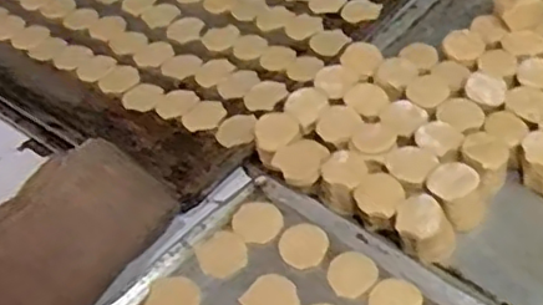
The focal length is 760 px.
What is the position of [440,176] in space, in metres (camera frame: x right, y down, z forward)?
(0.111, 0.016, 0.493)

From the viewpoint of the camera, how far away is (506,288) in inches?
18.66

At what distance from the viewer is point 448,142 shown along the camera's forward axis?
513 mm

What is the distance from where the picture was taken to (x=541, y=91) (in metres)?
0.540

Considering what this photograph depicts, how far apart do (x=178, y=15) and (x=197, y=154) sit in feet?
0.590

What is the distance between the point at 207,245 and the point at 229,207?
0.033 metres

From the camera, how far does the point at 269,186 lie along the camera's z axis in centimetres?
50.7

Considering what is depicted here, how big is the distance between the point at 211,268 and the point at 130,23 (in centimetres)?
30.3

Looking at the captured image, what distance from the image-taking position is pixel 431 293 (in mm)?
435

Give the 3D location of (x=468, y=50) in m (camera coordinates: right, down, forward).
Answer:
(0.152, -0.078, 0.575)

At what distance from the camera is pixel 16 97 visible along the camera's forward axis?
0.628 meters

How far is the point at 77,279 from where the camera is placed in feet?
1.597

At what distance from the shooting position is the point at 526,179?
519 mm

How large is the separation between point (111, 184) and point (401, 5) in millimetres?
307

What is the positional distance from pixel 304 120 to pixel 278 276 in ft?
0.443

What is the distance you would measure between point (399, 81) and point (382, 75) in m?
0.014

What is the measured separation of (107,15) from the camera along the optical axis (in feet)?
2.275

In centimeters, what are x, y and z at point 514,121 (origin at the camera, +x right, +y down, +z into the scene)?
(17.1, -2.2, 52.5)
